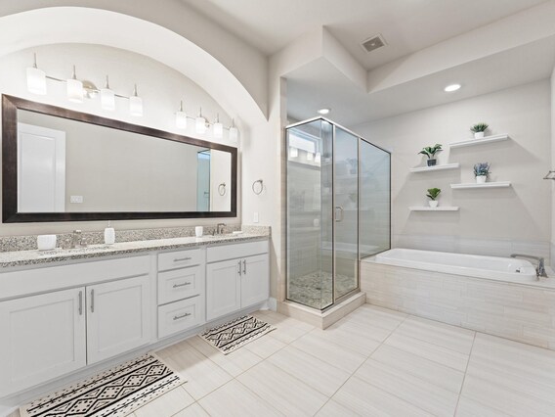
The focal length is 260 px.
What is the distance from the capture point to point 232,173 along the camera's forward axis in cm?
325

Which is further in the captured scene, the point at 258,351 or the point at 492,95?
the point at 492,95

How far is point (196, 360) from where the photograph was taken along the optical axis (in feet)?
6.43

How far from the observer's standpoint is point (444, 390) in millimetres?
1672

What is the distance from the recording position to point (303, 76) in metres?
2.92

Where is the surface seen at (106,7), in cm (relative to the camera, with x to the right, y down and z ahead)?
(-127, -149, 189)

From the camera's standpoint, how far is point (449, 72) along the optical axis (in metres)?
2.78

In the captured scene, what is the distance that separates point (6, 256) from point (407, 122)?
4.62 meters

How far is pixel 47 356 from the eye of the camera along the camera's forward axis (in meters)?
1.52

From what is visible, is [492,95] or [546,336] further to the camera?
[492,95]

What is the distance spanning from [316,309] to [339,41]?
9.23 feet

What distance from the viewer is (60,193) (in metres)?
2.01

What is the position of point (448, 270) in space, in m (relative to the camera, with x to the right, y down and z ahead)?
(1.75, 0.64, 2.67)

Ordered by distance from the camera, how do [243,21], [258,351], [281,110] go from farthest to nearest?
[281,110] → [243,21] → [258,351]

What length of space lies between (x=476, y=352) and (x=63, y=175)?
3.60 metres

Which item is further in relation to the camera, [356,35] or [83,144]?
[356,35]

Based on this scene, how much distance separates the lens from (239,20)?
8.05 feet

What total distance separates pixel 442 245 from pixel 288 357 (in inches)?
110

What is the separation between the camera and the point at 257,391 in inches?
65.0

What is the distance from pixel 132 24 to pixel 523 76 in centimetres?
396

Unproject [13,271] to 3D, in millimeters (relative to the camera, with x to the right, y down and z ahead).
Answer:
(-1493, 356, 1431)

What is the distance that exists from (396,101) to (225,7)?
2430 mm

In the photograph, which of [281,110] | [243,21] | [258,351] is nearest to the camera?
[258,351]
